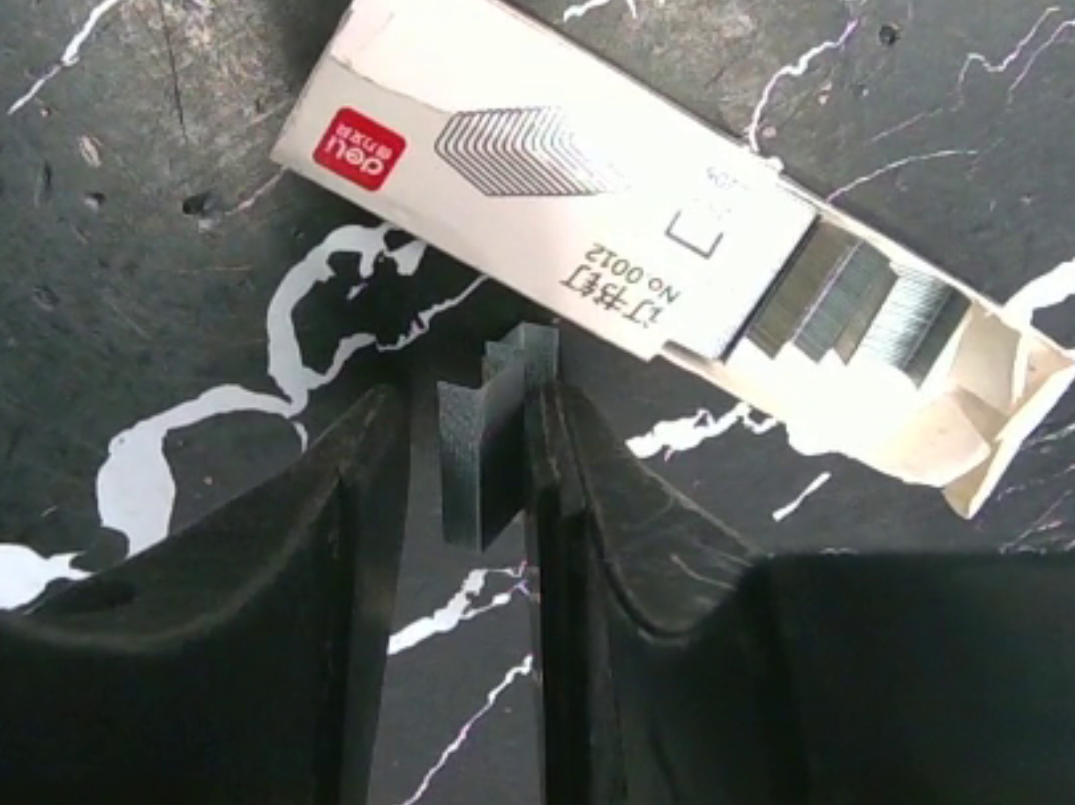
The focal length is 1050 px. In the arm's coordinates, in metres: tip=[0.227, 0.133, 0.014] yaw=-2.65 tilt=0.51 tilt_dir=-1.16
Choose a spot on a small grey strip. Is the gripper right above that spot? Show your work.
Small grey strip: pixel (477, 456)
Going straight down, the gripper lands at: (467, 402)
Error right in the picture ≈ 0.002 m
Error up in the picture ≈ -0.002 m
Picture right, in the arm's axes = (cos(yaw), sin(yaw)) = (cos(-2.65), sin(-2.65)) = (-0.882, -0.472)
Picture up, in the arm's axes = (-sin(yaw), cos(yaw)) = (0.472, -0.882)
Move = error right × picture right + error up × picture up = 0.002 × (-0.882, -0.472) + (-0.002) × (0.472, -0.882) = (-0.003, 0.001) m
Target = tip + move = (0.227, 0.133) + (-0.003, 0.001) = (0.224, 0.134) m
Length of the move = √((-0.003)² + 0.001²) = 0.003 m
Lined up (within 0.02 m)? 0.003 < 0.02, so yes
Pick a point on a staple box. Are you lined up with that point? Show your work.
Staple box: pixel (522, 184)
Going straight down, the gripper lands at: (467, 402)
Error right in the picture ≈ 0.006 m
Error up in the picture ≈ 0.037 m
Picture right, in the arm's axes = (cos(yaw), sin(yaw)) = (cos(-2.65), sin(-2.65)) = (-0.882, -0.472)
Picture up, in the arm's axes = (-sin(yaw), cos(yaw)) = (0.472, -0.882)
Move = error right × picture right + error up × picture up = 0.006 × (-0.882, -0.472) + 0.037 × (0.472, -0.882) = (0.012, -0.035) m
Target = tip + move = (0.227, 0.133) + (0.012, -0.035) = (0.239, 0.098) m
Length of the move = √(0.012² + (-0.035)²) = 0.037 m
Lined up (within 0.02 m)? 0.037 ≥ 0.02, so no
